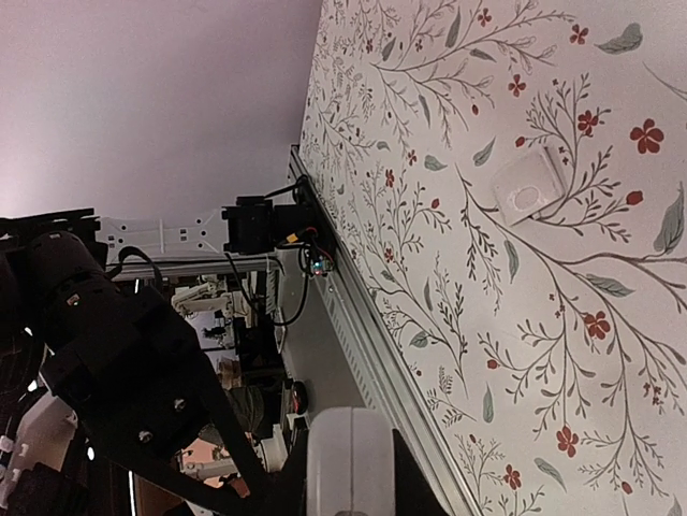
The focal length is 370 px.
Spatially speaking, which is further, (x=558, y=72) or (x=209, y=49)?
(x=209, y=49)

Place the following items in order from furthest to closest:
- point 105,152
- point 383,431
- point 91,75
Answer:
1. point 105,152
2. point 91,75
3. point 383,431

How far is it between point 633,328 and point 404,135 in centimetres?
25.3

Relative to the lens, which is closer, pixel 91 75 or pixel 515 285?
pixel 515 285

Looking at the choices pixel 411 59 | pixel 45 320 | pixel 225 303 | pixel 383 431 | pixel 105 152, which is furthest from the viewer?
pixel 225 303

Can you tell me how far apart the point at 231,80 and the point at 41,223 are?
0.499 metres

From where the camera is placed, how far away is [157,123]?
23.59 inches

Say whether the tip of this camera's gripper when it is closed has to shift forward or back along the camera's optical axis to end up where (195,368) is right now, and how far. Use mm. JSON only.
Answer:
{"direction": "forward", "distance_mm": 52}

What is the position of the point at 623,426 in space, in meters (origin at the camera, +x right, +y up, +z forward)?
(0.141, -0.086, 0.135)

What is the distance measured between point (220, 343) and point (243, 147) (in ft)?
10.571

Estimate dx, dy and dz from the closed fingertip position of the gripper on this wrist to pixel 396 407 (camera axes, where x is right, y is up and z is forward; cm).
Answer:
(5.4, -11.0, 27.6)

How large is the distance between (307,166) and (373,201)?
267mm

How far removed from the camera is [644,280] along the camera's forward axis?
0.130m

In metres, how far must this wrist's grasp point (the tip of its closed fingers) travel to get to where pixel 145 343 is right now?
0.091

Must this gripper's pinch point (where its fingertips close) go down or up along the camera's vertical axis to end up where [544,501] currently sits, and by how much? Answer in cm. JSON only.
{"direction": "down", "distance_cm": 10.6}

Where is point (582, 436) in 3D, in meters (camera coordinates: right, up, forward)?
(0.133, -0.101, 0.159)

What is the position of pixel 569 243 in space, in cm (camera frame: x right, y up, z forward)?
(12.0, 0.7, 17.2)

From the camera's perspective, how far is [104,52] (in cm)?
47.6

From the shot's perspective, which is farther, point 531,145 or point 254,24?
point 254,24

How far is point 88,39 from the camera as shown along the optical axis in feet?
1.470

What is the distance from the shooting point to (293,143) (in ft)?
2.366

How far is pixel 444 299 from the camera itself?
28.5 cm

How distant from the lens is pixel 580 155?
0.159 m

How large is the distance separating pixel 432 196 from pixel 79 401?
27.4 cm

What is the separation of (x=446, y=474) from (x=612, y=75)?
0.326 metres

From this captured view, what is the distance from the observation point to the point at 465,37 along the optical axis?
22.7 centimetres

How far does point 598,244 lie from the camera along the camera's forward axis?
6.07 inches
